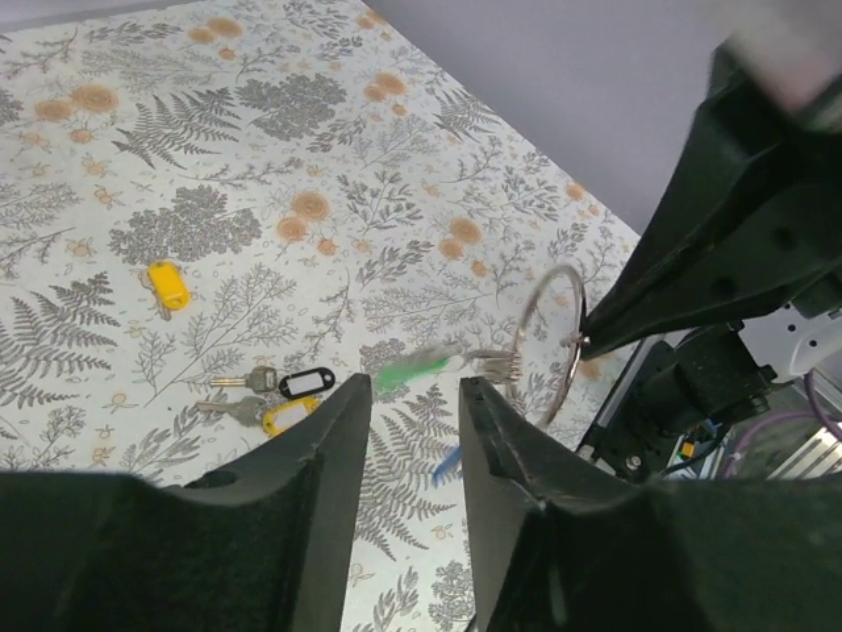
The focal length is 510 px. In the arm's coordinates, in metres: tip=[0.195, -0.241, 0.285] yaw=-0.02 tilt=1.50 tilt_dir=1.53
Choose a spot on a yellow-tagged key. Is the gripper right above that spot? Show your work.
Yellow-tagged key: at (165, 277)
Spot straight below the gripper: (277, 561)
Offset right in the picture ~ -0.130 m
Offset up in the picture ~ 0.211 m
Picture right, in the arm's axes = (cos(yaw), sin(yaw)) = (cos(-0.02), sin(-0.02)) = (1.000, -0.020)
Picture up, in the arm's axes = (-sin(yaw), cos(yaw)) = (0.020, 1.000)
Move = offset right * picture right + offset up * picture up = -0.130 * (1.000, -0.020) + 0.211 * (0.020, 1.000) = (-0.126, 0.214) m
New position = tip + move = (0.195, -0.241) + (-0.126, 0.214) = (0.069, -0.027) m
Distance to move = sqrt((-0.126)**2 + 0.214**2) = 0.248 m
Lined up (within 0.02 m)? 0.248 >= 0.02, so no
